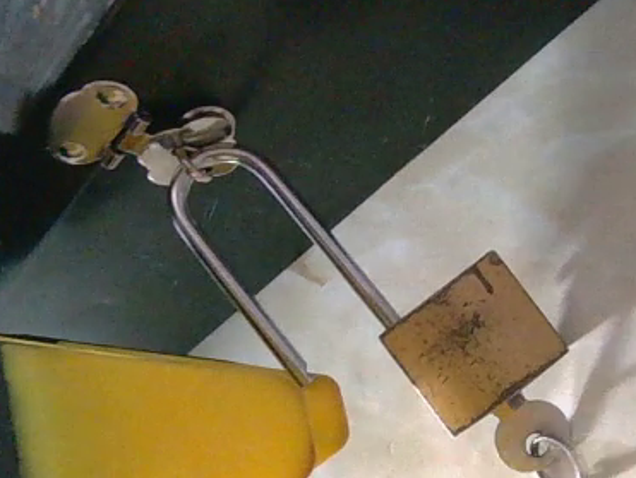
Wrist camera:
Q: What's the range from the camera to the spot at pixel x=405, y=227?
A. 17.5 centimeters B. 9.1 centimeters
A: A
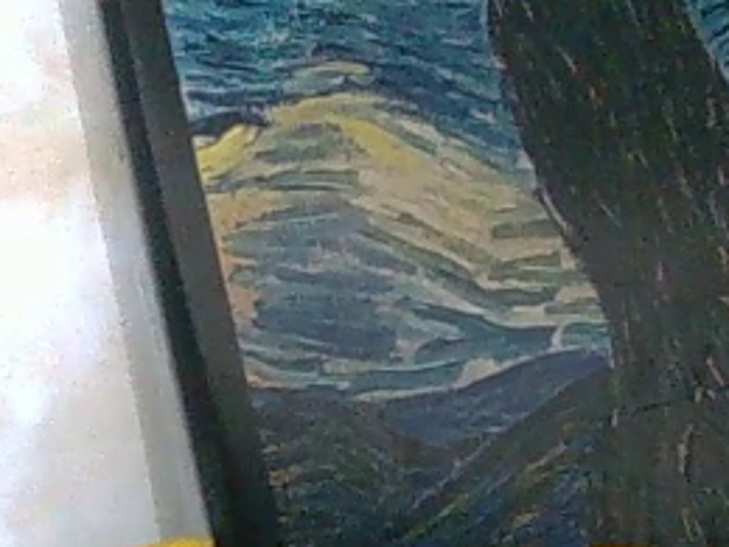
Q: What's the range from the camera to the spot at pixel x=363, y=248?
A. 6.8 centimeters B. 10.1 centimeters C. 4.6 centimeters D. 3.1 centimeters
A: B
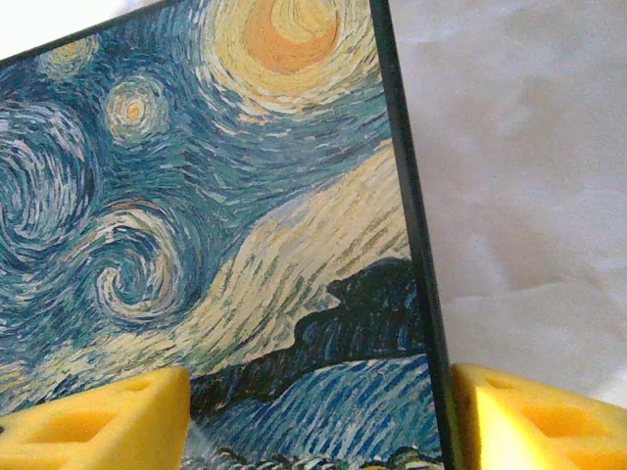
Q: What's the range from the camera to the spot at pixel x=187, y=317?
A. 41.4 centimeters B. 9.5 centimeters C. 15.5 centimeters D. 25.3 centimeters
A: B
